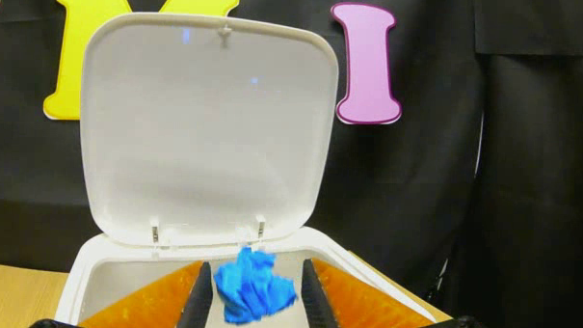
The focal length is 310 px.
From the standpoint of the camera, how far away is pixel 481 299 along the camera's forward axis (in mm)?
716

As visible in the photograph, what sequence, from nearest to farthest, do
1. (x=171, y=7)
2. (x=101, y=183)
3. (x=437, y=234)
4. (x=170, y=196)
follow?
(x=101, y=183) → (x=170, y=196) → (x=171, y=7) → (x=437, y=234)

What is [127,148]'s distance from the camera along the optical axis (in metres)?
0.190

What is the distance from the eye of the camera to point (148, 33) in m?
0.167

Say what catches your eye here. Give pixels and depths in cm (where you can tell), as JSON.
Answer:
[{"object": "blue crumpled paper", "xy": [251, 293]}, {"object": "white desktop bin", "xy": [83, 276], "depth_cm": 16.0}]

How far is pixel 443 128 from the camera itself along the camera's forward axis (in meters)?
0.684

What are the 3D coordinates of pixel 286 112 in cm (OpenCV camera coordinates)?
(-0.3, -4.5, 23.3)

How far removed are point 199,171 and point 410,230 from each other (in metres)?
0.663

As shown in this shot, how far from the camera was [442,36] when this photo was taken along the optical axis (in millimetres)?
655

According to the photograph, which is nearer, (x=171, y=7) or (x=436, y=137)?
(x=171, y=7)

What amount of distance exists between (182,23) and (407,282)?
0.901 metres

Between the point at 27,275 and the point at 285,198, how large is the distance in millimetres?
521

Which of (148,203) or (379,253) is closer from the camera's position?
(148,203)

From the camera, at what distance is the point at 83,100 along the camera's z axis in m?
0.163

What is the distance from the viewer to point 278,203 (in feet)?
0.849

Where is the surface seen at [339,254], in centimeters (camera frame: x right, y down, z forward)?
(4.0, 8.3, 23.8)

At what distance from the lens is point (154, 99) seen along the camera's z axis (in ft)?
0.612

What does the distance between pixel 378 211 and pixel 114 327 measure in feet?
2.260
